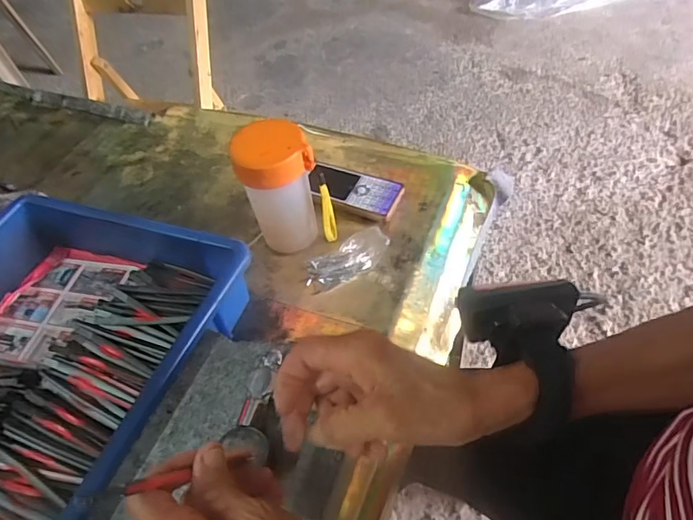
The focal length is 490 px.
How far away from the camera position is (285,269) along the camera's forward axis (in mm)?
519

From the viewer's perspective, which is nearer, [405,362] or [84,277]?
[405,362]

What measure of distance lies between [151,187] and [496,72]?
1390 millimetres

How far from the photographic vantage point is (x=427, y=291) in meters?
0.49

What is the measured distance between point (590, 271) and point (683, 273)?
0.19 metres

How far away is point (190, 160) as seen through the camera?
2.124 feet

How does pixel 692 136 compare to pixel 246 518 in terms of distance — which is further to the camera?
pixel 692 136

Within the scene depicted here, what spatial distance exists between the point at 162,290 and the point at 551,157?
1203 millimetres

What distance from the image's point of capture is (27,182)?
25.57 inches

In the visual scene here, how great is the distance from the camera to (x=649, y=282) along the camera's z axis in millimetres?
1066

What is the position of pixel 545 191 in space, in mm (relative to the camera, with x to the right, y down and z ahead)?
(522, -181, 1285)

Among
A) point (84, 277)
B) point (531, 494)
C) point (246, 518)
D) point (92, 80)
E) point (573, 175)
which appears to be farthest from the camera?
point (573, 175)

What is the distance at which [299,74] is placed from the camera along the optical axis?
175.1 cm

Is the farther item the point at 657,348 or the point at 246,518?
the point at 657,348

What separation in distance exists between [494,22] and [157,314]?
1.84 meters

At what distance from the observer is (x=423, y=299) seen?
19.03 inches

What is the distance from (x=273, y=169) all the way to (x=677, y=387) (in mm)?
331

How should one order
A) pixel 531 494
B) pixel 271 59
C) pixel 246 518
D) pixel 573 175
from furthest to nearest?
pixel 271 59, pixel 573 175, pixel 531 494, pixel 246 518

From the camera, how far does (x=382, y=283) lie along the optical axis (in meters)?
0.50

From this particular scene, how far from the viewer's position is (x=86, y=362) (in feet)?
1.37

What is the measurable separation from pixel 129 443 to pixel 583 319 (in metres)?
0.95

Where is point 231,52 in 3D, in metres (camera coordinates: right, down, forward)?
(-0.432, -0.780, 1.841)

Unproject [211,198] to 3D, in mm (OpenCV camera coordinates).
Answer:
(-166, -76, 600)
